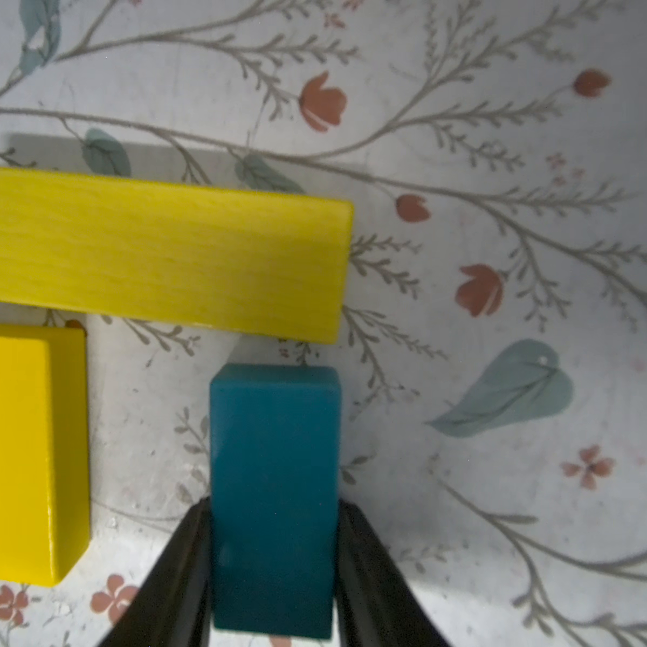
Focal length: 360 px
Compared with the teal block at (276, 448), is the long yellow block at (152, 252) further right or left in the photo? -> left
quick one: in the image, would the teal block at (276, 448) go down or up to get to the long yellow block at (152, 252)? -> up
